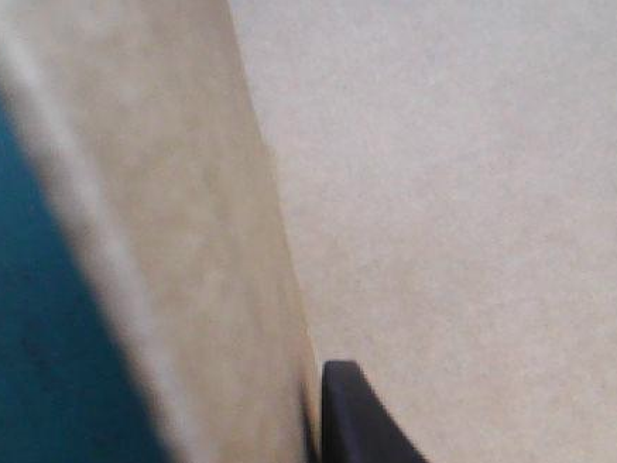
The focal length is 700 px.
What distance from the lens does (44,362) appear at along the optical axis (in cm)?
18.1

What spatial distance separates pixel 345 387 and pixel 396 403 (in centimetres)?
10.1

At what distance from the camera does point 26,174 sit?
0.557 ft

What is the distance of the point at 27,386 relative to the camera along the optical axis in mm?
182

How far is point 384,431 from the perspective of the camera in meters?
0.093

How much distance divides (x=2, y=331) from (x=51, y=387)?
20 mm

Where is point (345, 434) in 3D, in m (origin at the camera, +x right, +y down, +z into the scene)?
(0.005, 0.027, 0.091)

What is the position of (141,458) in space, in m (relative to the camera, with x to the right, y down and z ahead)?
(-0.046, 0.062, 0.192)

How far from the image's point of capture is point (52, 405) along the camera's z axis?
0.184 m

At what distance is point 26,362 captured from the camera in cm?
18.1

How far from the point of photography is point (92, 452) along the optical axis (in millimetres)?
189

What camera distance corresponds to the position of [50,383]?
0.600ft

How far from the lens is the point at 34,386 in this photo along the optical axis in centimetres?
18.2

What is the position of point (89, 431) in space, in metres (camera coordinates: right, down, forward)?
(-0.059, 0.054, 0.188)
